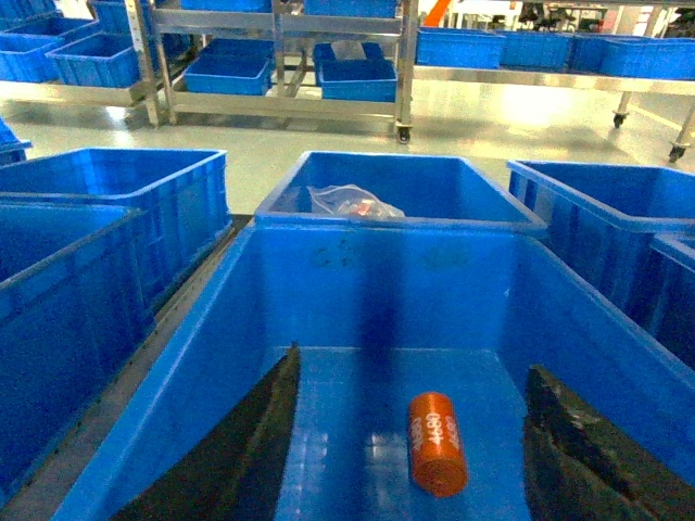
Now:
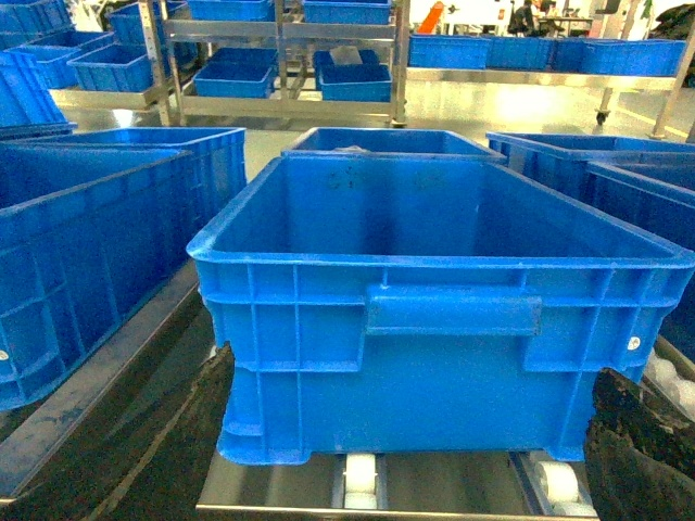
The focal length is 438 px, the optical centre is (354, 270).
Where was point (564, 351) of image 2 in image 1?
out of view
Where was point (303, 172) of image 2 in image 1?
[282, 245]
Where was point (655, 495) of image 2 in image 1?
on the gripper
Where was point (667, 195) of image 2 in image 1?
out of view
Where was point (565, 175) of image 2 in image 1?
[618, 248]
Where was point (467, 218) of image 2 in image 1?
[493, 304]
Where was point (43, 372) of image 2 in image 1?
out of view
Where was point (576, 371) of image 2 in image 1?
out of view
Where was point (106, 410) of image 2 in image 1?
out of view
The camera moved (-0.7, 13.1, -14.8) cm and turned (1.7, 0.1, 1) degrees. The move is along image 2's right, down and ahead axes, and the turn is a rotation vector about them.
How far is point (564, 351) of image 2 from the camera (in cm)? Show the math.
Same point in image 1: out of view, so can't triangulate
Estimated depth ≈ 28.7 cm
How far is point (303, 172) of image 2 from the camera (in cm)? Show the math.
Same point in image 1: (282, 245)
Lens distortion: small
Without the rotation = (282, 245) rotated by (-1.7, -0.1, -1) degrees = (281, 259)
Disparity in y = 259 − 172 = 87 px
Pixels from centre = 259 − 270 = -11 px
Depth = (focal length × move down − pixels from centre × move ahead) ÷ disparity = (438 × 13.1 − (-11) × (-14.8)) ÷ 87 = (5737.8 − 162.8) ÷ 87 = 5575 ÷ 87 = 64.1 cm
